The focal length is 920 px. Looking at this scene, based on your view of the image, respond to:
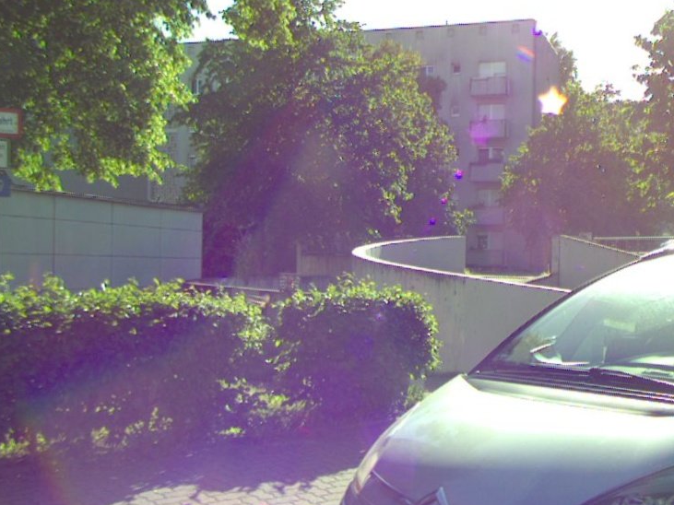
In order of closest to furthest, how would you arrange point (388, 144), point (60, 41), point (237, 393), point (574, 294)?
1. point (574, 294)
2. point (237, 393)
3. point (60, 41)
4. point (388, 144)

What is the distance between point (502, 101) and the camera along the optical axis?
2388 inches

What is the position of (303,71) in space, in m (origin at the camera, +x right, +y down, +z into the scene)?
(-0.92, -5.09, 26.98)

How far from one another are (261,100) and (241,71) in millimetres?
2028

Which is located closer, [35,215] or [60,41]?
[60,41]

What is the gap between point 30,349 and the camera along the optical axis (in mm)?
6156

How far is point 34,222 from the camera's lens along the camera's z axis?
14.9 m

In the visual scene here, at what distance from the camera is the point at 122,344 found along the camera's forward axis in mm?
6544

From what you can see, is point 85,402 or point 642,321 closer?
point 642,321

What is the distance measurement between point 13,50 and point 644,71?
400 inches

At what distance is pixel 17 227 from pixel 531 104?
49.4 metres

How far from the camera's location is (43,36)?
9.22 metres

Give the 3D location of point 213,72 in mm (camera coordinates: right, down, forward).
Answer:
(-3469, -4959, 26553)

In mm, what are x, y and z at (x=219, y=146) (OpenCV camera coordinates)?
(-3865, -3381, 30995)

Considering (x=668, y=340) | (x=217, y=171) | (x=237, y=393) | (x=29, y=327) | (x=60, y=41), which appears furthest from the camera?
(x=217, y=171)

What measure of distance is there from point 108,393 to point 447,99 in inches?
2247

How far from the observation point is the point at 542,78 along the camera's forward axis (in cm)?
6252

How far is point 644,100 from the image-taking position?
50.4 ft

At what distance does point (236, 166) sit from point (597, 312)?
21.7 m

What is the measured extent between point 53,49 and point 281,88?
17808mm

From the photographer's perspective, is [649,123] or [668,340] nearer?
[668,340]

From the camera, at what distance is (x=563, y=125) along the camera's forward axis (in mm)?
44730

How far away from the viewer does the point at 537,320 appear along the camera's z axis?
4.22 metres
